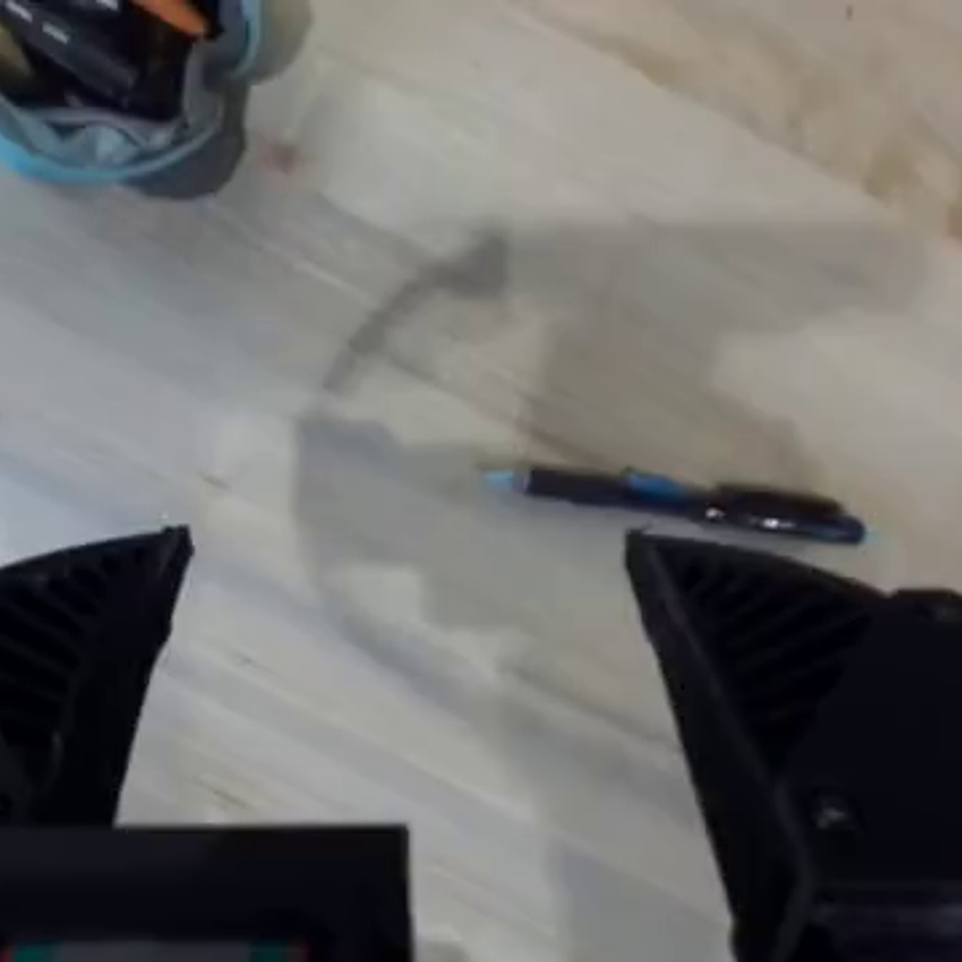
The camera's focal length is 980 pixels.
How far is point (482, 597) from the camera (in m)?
0.395
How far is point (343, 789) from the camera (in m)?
0.416
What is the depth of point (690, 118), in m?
0.353
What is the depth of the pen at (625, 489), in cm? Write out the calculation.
True span ≈ 14.0 cm
Opposite edges: (490, 470), (860, 524)
Span in pixels = √((860 - 490)² + (524 - 470)²) = 374 px
Distance = focal length · true span / span in pixels = 980 · 14.0 / 374 = 36.7 cm
